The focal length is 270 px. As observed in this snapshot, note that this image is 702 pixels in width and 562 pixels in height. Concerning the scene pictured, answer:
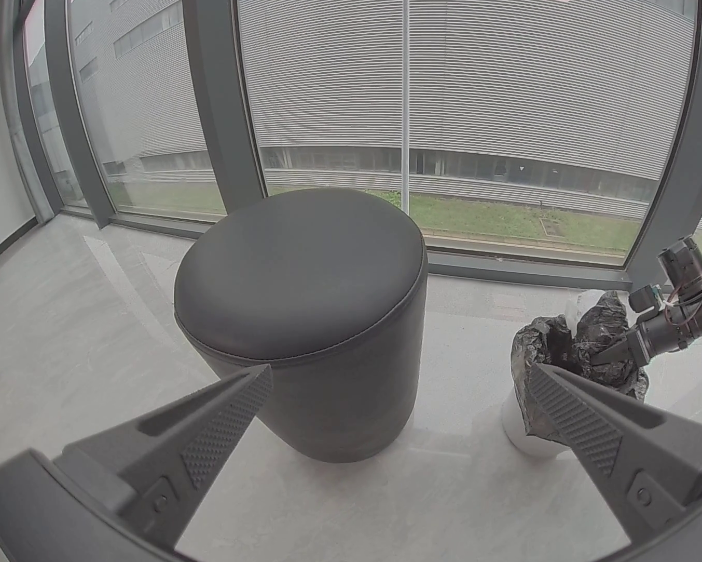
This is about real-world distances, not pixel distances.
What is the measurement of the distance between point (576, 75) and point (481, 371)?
0.815 metres

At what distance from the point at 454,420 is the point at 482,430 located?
0.065 metres

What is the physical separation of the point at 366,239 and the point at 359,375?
0.466 ft

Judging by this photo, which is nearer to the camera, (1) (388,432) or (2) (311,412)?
(2) (311,412)

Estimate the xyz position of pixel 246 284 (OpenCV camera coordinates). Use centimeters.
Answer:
(-10.4, 0.5, 26.7)

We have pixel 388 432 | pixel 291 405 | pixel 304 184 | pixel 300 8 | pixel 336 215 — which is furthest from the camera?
pixel 304 184

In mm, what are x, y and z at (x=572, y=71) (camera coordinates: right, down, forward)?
(549, -519, 403)

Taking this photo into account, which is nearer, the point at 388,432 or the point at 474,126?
the point at 388,432

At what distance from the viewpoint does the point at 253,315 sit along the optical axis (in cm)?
23.8

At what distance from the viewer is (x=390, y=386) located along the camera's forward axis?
1.029ft

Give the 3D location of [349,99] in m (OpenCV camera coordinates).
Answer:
(-0.019, -0.522, 0.677)

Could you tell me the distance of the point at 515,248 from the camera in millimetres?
799

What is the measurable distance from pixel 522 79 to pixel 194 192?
1.356 m

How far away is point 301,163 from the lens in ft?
2.867

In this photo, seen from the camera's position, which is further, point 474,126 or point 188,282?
point 474,126

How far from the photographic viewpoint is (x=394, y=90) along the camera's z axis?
618 millimetres

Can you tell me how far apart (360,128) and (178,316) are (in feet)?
2.315

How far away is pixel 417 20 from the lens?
472mm

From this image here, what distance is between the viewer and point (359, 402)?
0.965 ft

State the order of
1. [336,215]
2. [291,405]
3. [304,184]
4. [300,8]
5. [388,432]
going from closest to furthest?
[291,405] < [336,215] < [388,432] < [300,8] < [304,184]

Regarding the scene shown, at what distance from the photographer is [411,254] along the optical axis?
279mm

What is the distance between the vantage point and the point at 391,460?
505mm

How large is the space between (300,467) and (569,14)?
121.6 centimetres
